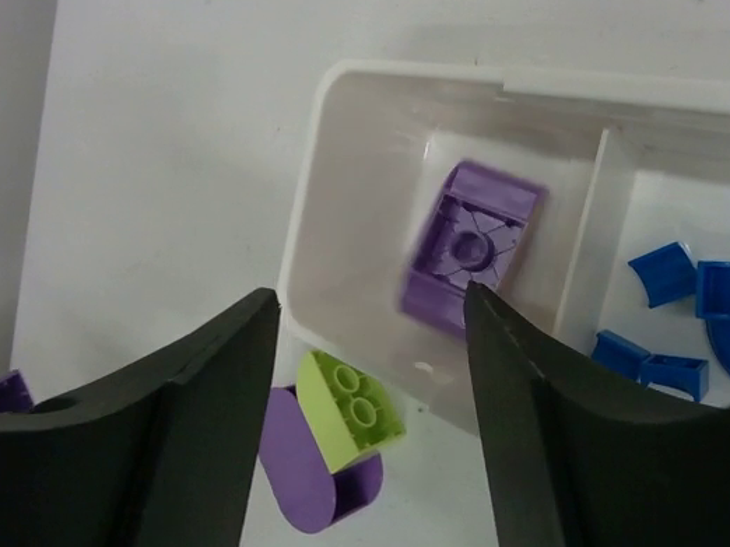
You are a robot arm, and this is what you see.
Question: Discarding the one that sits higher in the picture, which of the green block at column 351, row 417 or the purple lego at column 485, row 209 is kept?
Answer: the green block

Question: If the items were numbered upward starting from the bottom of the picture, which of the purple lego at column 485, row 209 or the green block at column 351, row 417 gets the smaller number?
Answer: the green block

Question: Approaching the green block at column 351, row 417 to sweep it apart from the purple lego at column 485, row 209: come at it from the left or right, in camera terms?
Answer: right

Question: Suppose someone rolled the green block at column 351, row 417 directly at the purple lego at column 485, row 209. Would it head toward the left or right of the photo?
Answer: right

